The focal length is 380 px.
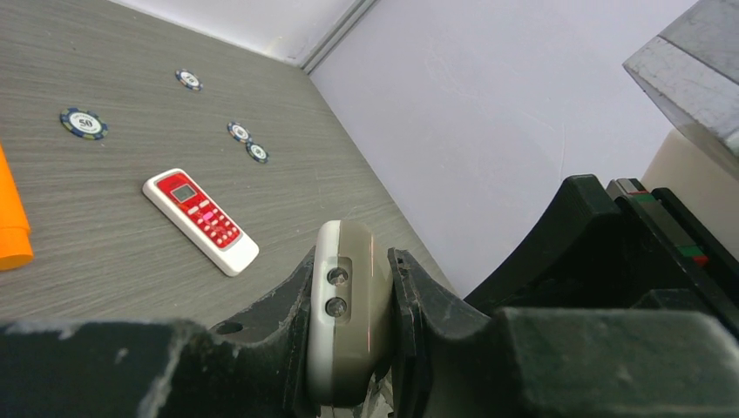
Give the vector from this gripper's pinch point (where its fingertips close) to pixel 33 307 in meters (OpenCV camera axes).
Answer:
(-0.234, 0.051, 0.114)

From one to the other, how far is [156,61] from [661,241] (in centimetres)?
61.0

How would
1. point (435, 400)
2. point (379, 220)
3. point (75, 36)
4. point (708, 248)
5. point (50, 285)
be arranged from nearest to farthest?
point (435, 400)
point (708, 248)
point (50, 285)
point (75, 36)
point (379, 220)

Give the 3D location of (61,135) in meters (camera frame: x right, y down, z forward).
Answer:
(-0.294, -0.071, 0.355)

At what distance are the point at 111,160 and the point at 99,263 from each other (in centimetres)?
12.2

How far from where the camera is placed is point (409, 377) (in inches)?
3.14

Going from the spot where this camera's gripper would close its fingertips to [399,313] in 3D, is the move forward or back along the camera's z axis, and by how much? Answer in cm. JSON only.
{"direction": "back", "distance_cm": 5.6}

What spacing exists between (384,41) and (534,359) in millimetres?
945

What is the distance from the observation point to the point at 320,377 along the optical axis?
8.5 cm

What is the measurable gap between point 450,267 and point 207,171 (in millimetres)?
579

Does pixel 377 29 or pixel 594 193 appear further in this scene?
pixel 377 29

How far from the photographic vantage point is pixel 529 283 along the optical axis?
14.3 cm

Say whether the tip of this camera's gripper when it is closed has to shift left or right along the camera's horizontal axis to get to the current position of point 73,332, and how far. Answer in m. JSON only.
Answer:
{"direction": "left", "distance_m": 0.023}

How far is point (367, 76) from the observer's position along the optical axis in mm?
909

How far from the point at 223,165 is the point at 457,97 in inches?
21.21

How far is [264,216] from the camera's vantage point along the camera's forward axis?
0.503m

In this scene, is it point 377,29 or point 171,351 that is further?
point 377,29

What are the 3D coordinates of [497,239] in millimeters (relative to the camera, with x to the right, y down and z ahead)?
(278, 64, 819)

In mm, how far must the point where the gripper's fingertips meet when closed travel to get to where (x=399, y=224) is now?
678

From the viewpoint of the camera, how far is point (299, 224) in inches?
21.73

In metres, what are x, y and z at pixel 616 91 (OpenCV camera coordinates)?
(0.466, -0.224, 0.703)

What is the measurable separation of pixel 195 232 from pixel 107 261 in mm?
85

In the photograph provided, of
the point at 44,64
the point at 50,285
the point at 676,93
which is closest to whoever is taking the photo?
the point at 676,93

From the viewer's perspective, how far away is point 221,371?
4.2cm

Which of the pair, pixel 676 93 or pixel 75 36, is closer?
pixel 676 93

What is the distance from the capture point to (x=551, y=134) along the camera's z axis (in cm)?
75.5

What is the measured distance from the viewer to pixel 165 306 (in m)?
0.333
